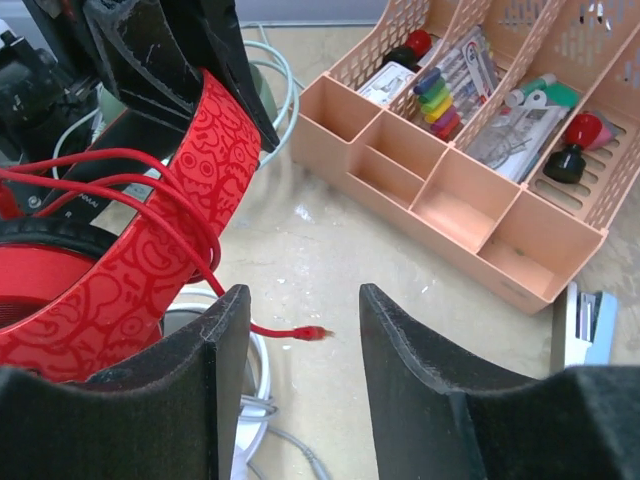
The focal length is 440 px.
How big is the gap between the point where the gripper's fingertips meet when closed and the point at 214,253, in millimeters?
35

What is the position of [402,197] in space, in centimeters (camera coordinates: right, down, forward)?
(9.2, -4.7, 49.0)

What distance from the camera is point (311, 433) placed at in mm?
394

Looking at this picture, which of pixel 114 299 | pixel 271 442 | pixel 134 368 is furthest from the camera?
pixel 271 442

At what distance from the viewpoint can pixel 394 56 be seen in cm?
57.3

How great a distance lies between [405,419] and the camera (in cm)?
7.6

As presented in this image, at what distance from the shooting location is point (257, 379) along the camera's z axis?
38.2cm

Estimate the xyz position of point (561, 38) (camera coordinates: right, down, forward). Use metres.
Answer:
(0.302, -0.252, 0.549)

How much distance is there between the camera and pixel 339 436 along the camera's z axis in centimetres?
39.3

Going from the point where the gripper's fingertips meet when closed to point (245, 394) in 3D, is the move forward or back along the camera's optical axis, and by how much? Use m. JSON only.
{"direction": "forward", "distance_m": 0.241}

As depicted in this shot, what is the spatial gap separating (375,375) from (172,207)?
0.085 m

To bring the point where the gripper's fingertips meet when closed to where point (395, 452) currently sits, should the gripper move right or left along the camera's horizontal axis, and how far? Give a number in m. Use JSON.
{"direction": "right", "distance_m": 0.020}

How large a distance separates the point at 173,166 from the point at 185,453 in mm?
102

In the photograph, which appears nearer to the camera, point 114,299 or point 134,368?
point 134,368

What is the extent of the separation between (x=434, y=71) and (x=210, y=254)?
428 mm

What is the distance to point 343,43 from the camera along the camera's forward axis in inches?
25.41

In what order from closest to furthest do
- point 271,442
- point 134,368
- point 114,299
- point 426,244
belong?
point 134,368, point 114,299, point 271,442, point 426,244

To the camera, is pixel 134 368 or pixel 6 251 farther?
pixel 6 251

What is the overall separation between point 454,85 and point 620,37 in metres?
0.192

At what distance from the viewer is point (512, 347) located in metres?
0.435

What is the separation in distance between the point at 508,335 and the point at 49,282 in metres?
0.421

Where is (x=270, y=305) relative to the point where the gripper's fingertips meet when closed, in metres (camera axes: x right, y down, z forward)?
(-0.046, 0.051, 0.301)

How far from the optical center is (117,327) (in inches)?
5.36

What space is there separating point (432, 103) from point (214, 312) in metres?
0.450

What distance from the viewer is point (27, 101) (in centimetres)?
42.2

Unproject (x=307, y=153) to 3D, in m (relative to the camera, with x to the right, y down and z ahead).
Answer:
(-0.015, -0.100, 0.504)

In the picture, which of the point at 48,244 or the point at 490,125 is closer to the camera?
the point at 48,244
